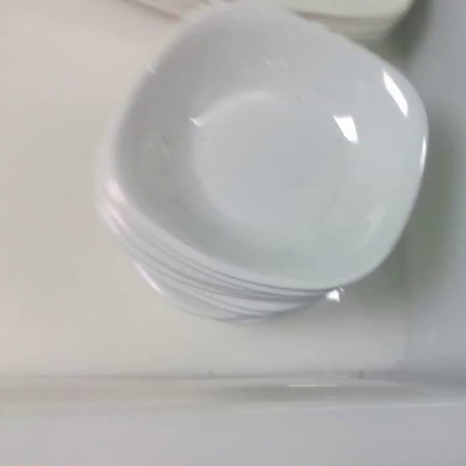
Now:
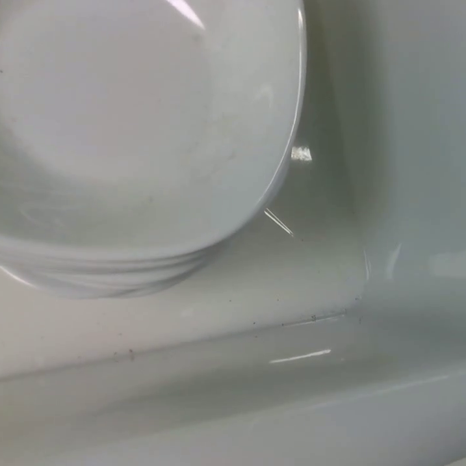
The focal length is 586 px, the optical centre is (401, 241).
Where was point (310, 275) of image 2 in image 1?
[365, 339]
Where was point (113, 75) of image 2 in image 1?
[277, 154]
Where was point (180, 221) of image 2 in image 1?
[312, 267]
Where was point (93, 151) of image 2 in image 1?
[253, 206]
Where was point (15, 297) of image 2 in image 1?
[134, 312]
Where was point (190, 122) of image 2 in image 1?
[324, 197]
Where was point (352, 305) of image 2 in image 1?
[394, 371]
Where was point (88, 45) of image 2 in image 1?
[263, 130]
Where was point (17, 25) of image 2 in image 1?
[218, 107]
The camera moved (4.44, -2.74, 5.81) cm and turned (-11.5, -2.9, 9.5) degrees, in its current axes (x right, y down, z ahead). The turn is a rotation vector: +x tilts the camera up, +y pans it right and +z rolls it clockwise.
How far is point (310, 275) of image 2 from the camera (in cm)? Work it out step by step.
In image 1: (365, 339)
Lens distortion: small
With the camera's turn undone = (365, 339) rotated by (11.5, 2.9, -9.5) degrees = (402, 223)
Parallax in x = 402 − 310 = 92 px
Pixels from centre = 402 − 401 = 1 px
Depth = (focal length × move right − pixels from centre × move ahead) / parallax = (586 × 4.44 − 1 × 5.81) / 92 = (2601.84 − 5.81) / 92 = 2596.03 / 92 = 28.2 cm
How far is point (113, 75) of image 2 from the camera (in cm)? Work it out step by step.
In image 1: (277, 154)
Lens distortion: small
With the camera's turn undone = (277, 154) rotated by (11.5, 2.9, -9.5) degrees = (279, 51)
Parallax in x = 279 − 113 = 166 px
Pixels from centre = 279 − 401 = -122 px
Depth = (focal length × move right − pixels from centre × move ahead) / parallax = (586 × 4.44 − (-122) × 5.81) / 166 = (2601.84 − (-708.82)) / 166 = 3310.66 / 166 = 19.9 cm
